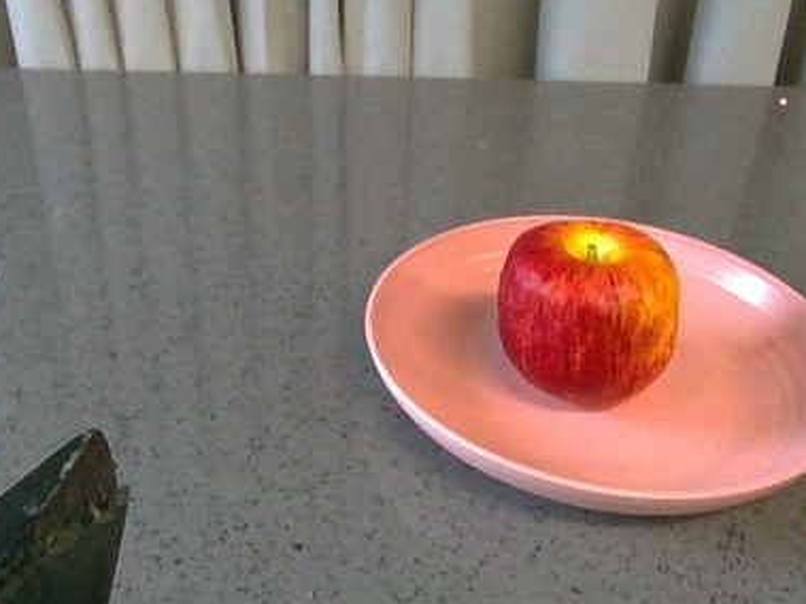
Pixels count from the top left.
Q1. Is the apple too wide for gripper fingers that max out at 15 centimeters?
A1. no

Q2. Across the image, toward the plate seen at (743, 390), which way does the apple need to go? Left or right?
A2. right

